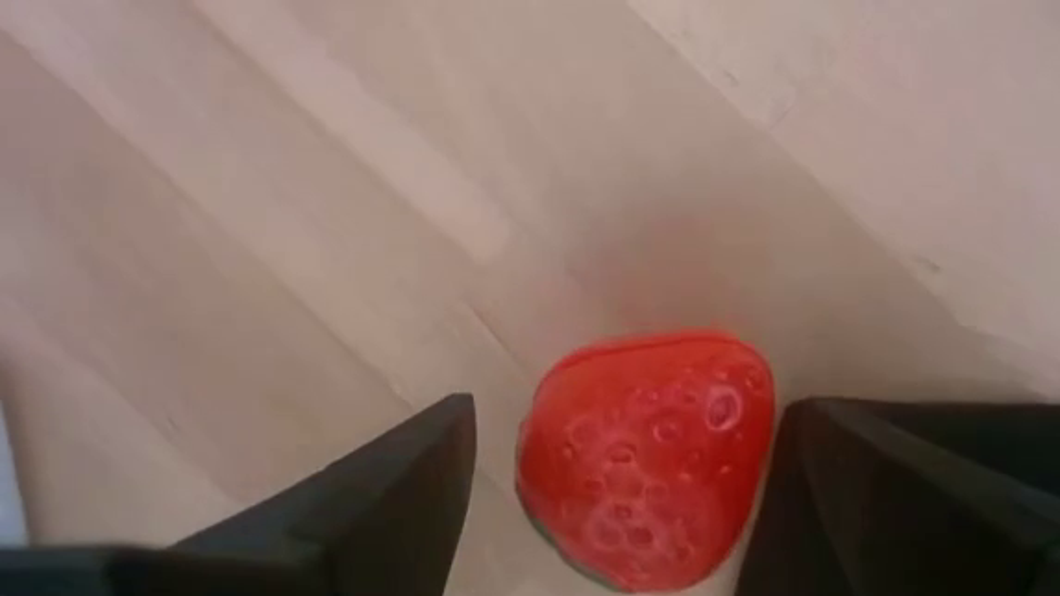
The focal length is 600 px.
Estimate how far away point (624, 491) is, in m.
0.096
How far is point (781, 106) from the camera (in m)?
0.124
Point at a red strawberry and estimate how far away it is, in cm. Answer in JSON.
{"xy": [644, 456], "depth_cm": 9.5}
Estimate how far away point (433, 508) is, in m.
0.081
